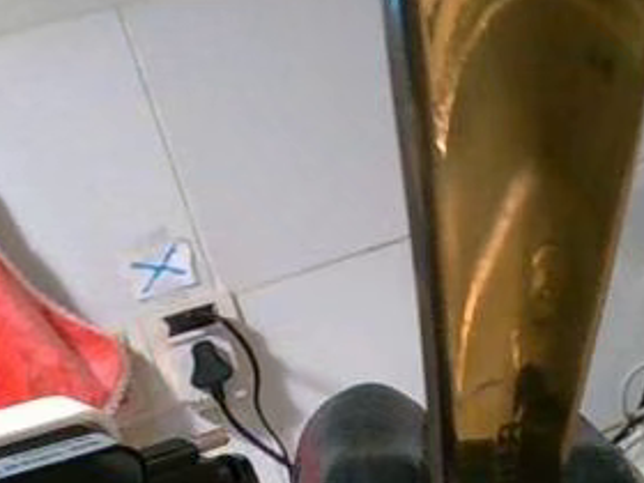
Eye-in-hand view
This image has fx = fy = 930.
What is the depth value of pixel (x=263, y=189)? (Unit: centimetres) Reply in plain English. Answer: The range from the camera to pixel (x=263, y=189) is 84.2 centimetres.
How far are pixel (x=136, y=210) and pixel (x=72, y=357) from each other? (Unit: centimetres) Reply in plain English. Answer: Pixel (x=136, y=210) and pixel (x=72, y=357) are 15.0 centimetres apart.
Give the depth of pixel (x=240, y=217) relative to the camera. (Unit: centimetres) Reply in plain English. Answer: The distance between the camera and pixel (x=240, y=217) comes out to 83.4 centimetres.
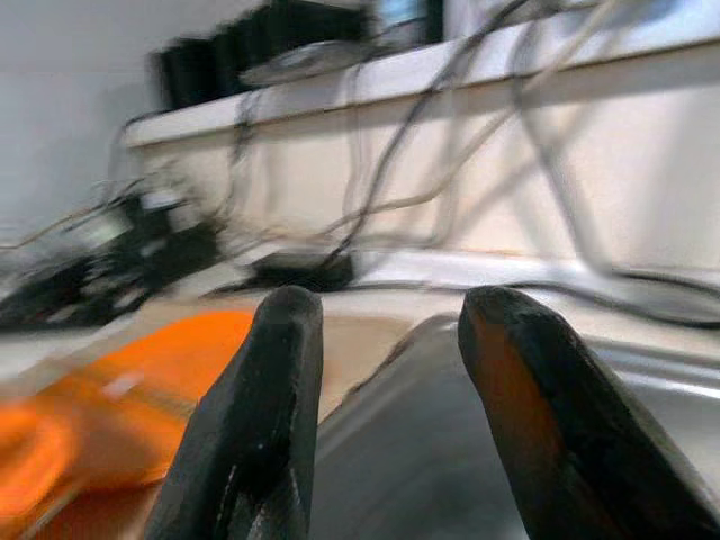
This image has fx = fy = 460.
What is the depth value of pixel (x=366, y=329)? (Unit: centimetres) Reply in plain English. Answer: The range from the camera to pixel (x=366, y=329) is 39.2 centimetres.
How far are pixel (x=522, y=242) and pixel (x=101, y=84) from each other? (Unit: centimetres) Reply in plain English. Answer: Pixel (x=522, y=242) and pixel (x=101, y=84) are 75.9 centimetres apart.
Give the depth of pixel (x=522, y=242) relative to the camera. (Unit: centimetres) Reply in plain English. Answer: The distance between the camera and pixel (x=522, y=242) comes out to 41.6 centimetres.
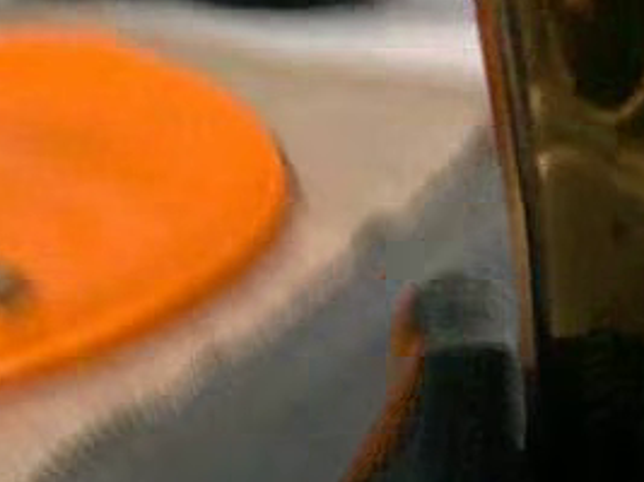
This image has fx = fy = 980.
What is the depth value of pixel (x=449, y=408)? (Unit: centimetres) Reply in plain English. Answer: The range from the camera to pixel (x=449, y=408) is 7.0 centimetres.
How far are pixel (x=611, y=90) and pixel (x=266, y=386) from each other? (Unit: centimetres) Reply in plain English. Answer: Pixel (x=611, y=90) and pixel (x=266, y=386) are 19.9 centimetres apart.
Give the depth of pixel (x=440, y=198) relative to the camera. (Unit: centimetres) Reply in plain English. Answer: The distance between the camera and pixel (x=440, y=198) comes out to 29.6 centimetres.
